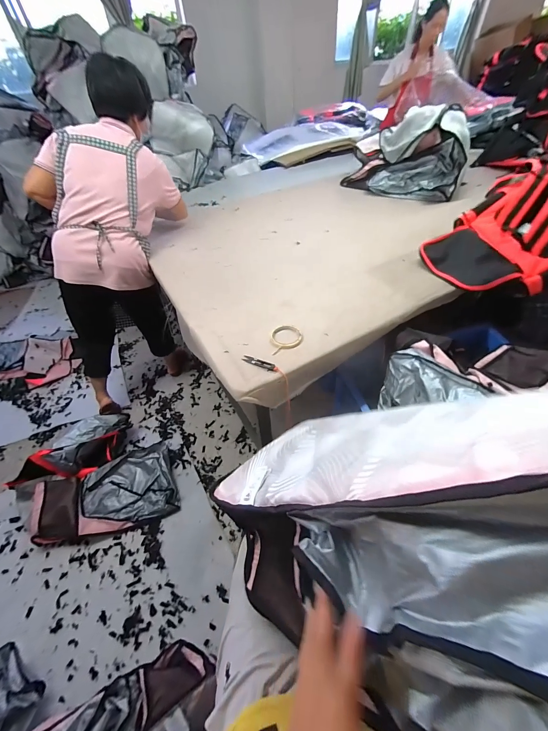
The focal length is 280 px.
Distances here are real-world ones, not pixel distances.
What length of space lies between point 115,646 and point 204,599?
30.5cm

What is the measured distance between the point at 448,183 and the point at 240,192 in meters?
1.054

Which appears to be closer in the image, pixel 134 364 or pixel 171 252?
pixel 171 252

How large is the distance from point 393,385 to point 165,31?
2.299 meters

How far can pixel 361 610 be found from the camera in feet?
0.955

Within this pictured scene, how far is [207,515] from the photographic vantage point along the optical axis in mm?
1148

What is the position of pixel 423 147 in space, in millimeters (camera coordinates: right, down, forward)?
(675, -983, 1268)

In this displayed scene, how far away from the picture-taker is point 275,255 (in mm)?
1125

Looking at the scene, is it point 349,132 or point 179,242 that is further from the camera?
point 349,132

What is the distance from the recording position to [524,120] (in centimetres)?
142.3

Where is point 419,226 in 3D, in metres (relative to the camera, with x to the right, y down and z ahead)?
(0.594, -0.567, 1.149)

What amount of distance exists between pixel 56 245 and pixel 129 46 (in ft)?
4.598

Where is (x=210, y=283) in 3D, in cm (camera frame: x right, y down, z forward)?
(-23.3, -30.2, 103.0)

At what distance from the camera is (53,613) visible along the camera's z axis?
1.003 meters

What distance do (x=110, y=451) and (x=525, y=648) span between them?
1.449 metres

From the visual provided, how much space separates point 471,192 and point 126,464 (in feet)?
7.181

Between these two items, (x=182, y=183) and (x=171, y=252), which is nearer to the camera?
(x=171, y=252)

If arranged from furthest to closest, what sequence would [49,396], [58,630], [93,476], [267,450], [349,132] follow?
[349,132], [49,396], [93,476], [58,630], [267,450]

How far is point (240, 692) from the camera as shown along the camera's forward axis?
428 mm

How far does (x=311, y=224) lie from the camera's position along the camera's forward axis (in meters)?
1.282

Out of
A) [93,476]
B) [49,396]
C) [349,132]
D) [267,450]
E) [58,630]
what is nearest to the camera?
[267,450]

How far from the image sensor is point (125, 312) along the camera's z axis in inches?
52.40

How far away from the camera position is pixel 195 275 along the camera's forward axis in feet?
3.454
